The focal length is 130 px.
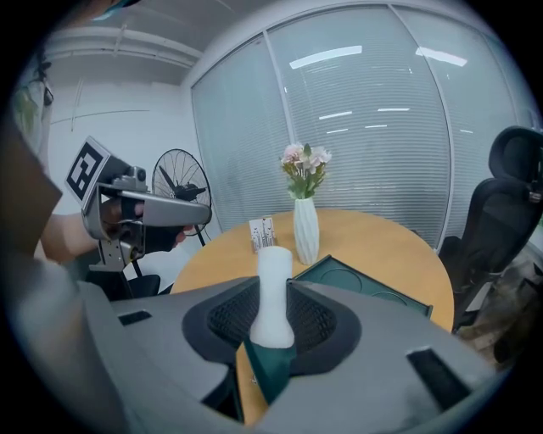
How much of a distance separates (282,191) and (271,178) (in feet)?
0.465

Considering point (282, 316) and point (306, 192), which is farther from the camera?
point (306, 192)

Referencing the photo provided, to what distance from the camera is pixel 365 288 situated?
7.63 inches

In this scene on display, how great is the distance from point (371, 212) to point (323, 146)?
0.561 m

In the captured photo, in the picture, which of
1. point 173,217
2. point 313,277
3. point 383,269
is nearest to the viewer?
point 173,217

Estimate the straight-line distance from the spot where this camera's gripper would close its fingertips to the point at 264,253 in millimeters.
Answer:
26

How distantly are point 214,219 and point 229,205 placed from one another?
14.50 inches

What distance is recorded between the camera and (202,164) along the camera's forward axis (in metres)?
1.392

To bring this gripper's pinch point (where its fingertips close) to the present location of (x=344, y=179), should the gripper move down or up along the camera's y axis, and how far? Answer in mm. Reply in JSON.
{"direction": "up", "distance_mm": 300}

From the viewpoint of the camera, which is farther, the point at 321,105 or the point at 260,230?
the point at 321,105

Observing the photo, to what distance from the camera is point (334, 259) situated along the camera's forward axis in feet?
0.933

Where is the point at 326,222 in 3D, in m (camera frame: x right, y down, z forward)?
(0.302, 0.037, 0.671)

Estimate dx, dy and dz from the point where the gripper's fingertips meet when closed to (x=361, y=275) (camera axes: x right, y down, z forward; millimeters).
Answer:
(194, 73, 115)

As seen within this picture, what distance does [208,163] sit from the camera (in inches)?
52.75

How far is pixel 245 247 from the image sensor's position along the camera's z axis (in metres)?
0.573

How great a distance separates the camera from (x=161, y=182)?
1.027 m

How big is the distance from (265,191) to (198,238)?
968 millimetres

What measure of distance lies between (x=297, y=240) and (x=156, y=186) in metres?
1.499

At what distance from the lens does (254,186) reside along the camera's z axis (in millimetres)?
1149

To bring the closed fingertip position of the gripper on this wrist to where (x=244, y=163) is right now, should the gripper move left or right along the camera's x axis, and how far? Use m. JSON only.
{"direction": "left", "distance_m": 0.235}

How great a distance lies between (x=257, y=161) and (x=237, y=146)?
0.887 ft

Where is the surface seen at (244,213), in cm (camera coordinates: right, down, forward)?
(-27.8, -2.7, 132.4)

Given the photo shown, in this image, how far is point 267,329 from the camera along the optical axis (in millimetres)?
94

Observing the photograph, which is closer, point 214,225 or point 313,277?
point 313,277

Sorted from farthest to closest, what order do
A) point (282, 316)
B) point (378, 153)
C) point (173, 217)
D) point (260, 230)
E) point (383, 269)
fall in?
1. point (378, 153)
2. point (260, 230)
3. point (383, 269)
4. point (173, 217)
5. point (282, 316)

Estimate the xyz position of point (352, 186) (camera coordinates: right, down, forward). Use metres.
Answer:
(0.548, -0.195, 0.769)

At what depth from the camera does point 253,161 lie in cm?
106.2
